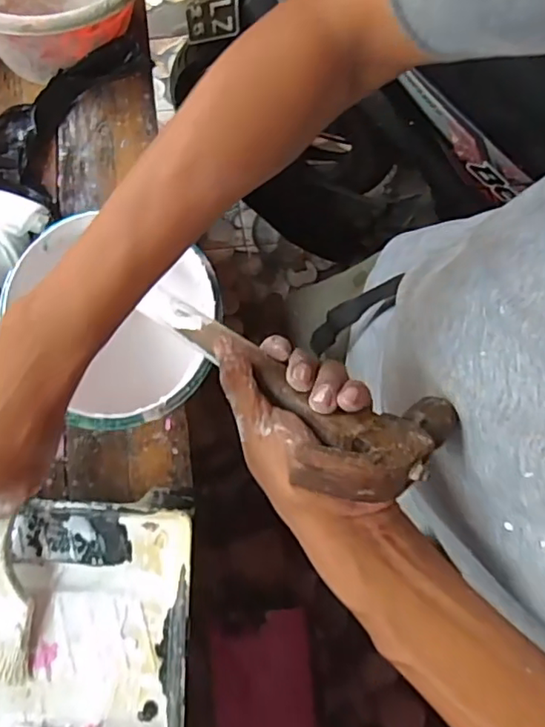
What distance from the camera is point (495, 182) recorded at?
0.817m

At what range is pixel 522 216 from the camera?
365 millimetres

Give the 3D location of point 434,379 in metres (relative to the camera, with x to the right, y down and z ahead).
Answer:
(0.085, 0.001, 0.355)

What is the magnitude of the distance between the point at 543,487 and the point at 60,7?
0.695 meters

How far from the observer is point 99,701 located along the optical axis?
502mm

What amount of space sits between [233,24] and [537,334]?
731mm

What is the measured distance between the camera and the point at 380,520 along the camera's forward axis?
31.9cm

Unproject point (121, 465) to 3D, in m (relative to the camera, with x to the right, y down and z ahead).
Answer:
(-0.153, 0.090, 0.559)

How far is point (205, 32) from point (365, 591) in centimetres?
83.8

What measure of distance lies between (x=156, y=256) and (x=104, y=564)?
347 mm

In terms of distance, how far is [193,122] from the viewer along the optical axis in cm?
24.6

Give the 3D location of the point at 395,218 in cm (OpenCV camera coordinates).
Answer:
(22.1, -29.8, 111.4)

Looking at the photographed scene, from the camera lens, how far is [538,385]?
311mm

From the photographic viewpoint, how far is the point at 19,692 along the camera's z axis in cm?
49.8

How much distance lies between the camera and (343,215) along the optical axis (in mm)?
1080

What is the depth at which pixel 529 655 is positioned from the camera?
0.315 metres

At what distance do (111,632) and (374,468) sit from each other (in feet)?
1.085
